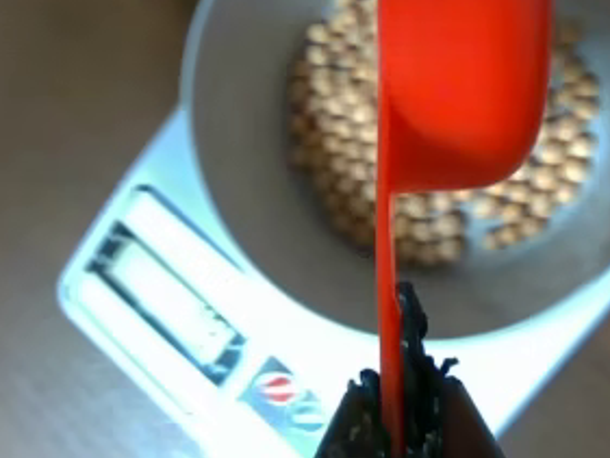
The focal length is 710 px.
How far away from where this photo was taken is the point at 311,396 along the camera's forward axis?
242mm

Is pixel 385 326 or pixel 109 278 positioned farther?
pixel 109 278

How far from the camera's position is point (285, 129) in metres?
0.208

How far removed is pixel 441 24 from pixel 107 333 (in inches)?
7.84

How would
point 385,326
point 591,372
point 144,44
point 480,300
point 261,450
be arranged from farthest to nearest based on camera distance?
point 144,44
point 261,450
point 591,372
point 480,300
point 385,326

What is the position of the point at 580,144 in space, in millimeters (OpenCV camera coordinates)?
(76, -23, 186)

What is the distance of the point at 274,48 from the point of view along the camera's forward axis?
201 millimetres

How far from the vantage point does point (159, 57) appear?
10.90 inches

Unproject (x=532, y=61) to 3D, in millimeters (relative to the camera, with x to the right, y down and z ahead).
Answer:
(38, -28, 113)

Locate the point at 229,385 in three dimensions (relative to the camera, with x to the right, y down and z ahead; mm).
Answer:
(-25, 54, 254)

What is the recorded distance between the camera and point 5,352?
30.3 centimetres

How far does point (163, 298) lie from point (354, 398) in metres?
0.177

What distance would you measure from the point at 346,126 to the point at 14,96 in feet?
0.533

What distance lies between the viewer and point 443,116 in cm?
11.3

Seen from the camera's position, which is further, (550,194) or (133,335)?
(133,335)

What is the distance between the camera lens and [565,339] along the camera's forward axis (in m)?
0.212

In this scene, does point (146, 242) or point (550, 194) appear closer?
point (550, 194)

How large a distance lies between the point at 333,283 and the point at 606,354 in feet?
0.352

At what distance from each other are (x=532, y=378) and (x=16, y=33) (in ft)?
0.788

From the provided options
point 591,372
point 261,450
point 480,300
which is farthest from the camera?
point 261,450

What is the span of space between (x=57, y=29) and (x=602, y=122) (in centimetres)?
21.5

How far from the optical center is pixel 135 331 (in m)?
0.266

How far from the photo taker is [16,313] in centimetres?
30.1
